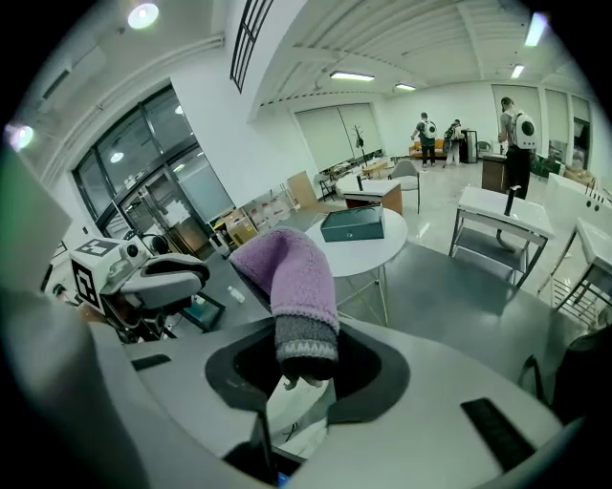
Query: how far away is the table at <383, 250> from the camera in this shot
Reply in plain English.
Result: The camera sees the table at <383, 250> at a depth of 0.45 meters.
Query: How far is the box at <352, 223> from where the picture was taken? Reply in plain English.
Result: The camera is separated from the box at <352, 223> by 0.53 meters.
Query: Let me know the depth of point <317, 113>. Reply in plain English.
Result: The camera is separated from point <317, 113> by 3.40 meters.
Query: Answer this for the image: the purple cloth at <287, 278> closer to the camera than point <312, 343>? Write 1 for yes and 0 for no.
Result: 0
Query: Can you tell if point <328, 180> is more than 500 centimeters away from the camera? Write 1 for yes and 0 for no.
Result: 0
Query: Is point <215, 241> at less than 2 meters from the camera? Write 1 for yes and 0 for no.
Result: 0
